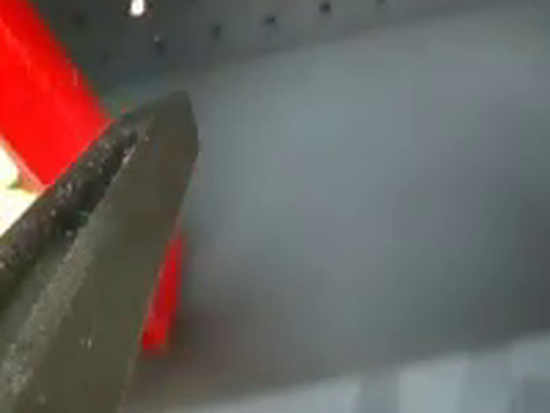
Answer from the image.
[request] Estimate the camera's range to the point at (x=397, y=180). No need to be exact.
[reply] Maybe 35 cm.
[request] Tell me the distance from the viewpoint to the point at (x=430, y=191). No need to be exact.
[reply] About 34 cm from the camera.
[request] I want to know how far the point at (x=361, y=111) is from the camera. No need to be exact.
[reply] I'd estimate 38 cm.
[request] How far from the camera would you say the point at (x=501, y=67) is? No need to be exact.
[reply] About 37 cm.
[request] Please tell me the depth of the point at (x=306, y=6) as seen from the camera. No need to be exact.
[reply] Roughly 40 cm.
[request] Compute the norm of the vector from the point at (x=306, y=6) to the point at (x=292, y=141). No need to be exact.
[reply] Best guess: 6 cm.
[request] How far is the point at (x=521, y=94) from where the picture was taken? No need to be exact.
[reply] Around 36 cm.
[request] What's the z-distance of the point at (x=292, y=141) from the camera? No need to be exact.
[reply] I'd say 38 cm.
